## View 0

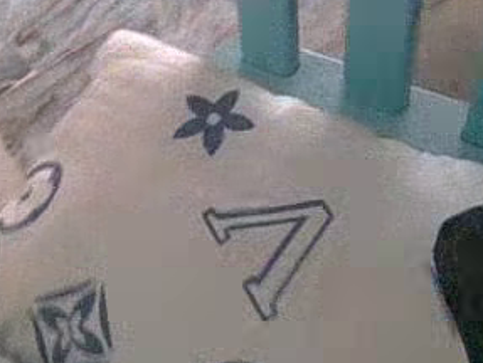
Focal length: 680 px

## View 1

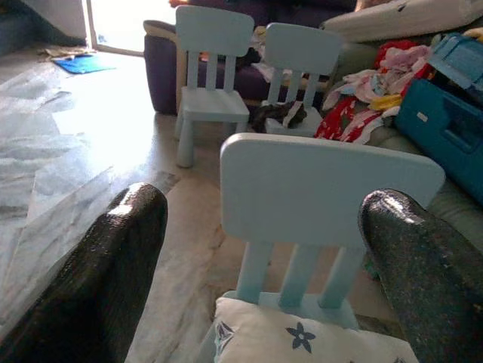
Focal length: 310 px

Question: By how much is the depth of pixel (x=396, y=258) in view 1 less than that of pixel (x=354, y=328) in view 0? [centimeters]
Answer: 25.7

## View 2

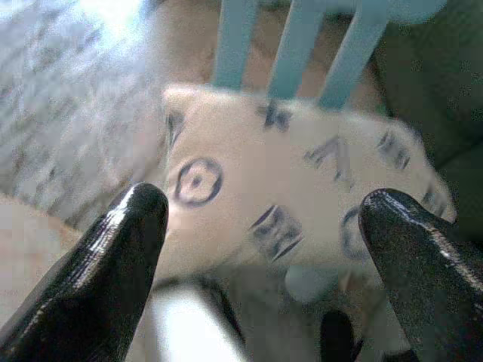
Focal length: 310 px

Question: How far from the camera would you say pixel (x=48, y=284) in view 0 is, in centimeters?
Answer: 38.6

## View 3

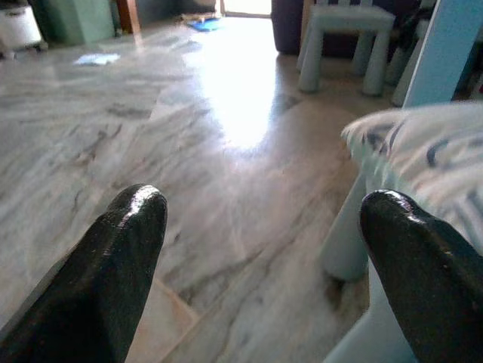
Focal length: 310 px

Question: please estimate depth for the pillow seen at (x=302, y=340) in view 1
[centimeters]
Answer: 48.3

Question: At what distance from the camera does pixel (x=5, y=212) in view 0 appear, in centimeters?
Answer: 42.7

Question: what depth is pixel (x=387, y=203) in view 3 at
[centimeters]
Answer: 8.9

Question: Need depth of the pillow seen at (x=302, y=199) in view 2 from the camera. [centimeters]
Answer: 34.6

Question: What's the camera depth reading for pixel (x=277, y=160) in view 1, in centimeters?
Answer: 44.4

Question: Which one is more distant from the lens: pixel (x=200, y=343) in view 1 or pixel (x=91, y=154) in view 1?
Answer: pixel (x=91, y=154) in view 1

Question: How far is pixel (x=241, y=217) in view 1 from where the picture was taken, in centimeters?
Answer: 49.1

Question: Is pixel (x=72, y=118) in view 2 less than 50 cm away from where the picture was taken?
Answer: No.

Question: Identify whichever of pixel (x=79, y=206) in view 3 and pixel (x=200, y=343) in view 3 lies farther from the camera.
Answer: pixel (x=79, y=206) in view 3

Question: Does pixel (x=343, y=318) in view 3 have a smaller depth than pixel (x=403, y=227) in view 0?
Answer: No.

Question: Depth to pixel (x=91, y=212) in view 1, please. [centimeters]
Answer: 109.9

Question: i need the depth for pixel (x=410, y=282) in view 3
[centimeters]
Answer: 7.6

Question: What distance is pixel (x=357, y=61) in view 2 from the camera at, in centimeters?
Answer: 46.1

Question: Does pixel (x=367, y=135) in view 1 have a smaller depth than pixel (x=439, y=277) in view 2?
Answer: No.

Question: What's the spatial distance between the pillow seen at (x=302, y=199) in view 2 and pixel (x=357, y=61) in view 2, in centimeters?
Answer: 25.6

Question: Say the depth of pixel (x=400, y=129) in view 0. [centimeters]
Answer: 50.2

